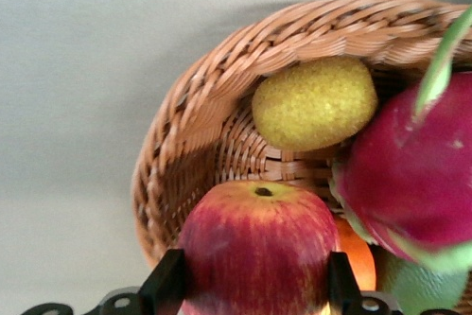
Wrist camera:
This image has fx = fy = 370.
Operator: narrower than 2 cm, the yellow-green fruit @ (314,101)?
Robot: no
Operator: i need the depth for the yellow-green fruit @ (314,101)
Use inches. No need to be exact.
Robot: around 7 in
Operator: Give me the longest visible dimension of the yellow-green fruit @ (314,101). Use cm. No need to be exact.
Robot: around 6 cm
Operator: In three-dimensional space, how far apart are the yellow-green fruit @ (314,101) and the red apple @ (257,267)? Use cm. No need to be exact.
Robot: around 8 cm
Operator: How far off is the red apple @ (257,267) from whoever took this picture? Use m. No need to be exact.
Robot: around 0.13 m
